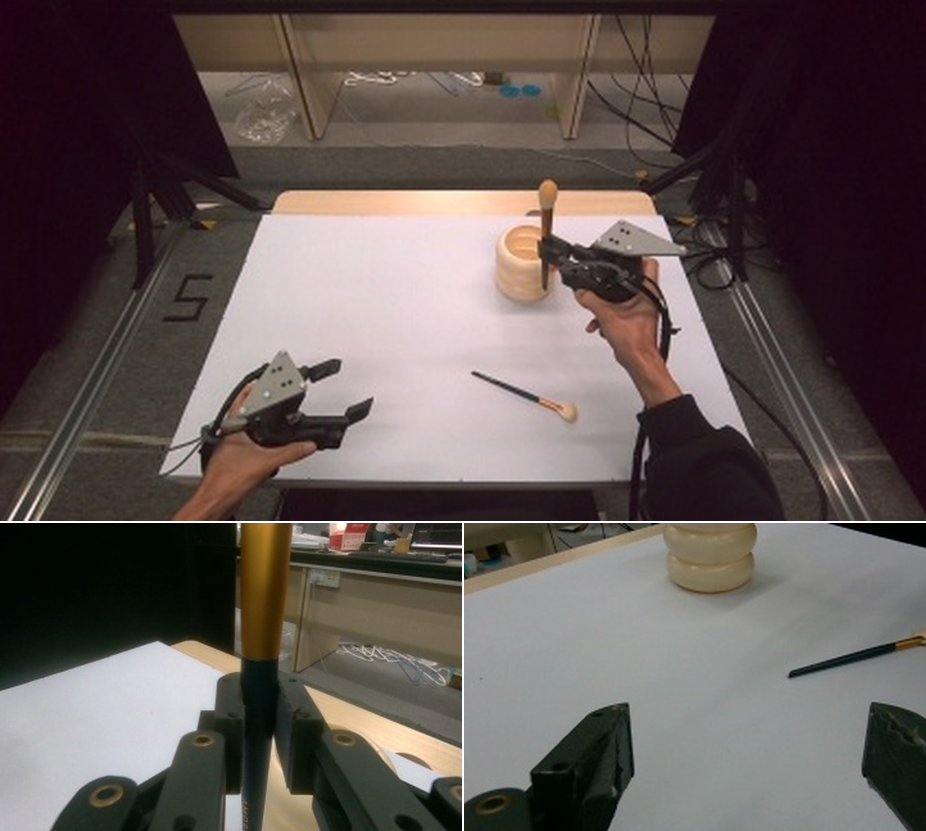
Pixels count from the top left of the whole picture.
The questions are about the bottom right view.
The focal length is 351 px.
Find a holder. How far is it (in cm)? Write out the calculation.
Pixel: (711, 547)
Edges: (667, 550), (753, 550)
Apparent span = 753 − 667 = 86 px
Physical span ≈ 9.2 cm
Distance = focal length × physical span / apparent span = 351 × 9.2 / 86 = 37.5 cm
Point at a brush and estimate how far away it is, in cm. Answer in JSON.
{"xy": [864, 654], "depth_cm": 30.7}
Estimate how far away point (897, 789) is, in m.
0.085
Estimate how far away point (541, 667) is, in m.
0.295
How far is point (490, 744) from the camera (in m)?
0.233
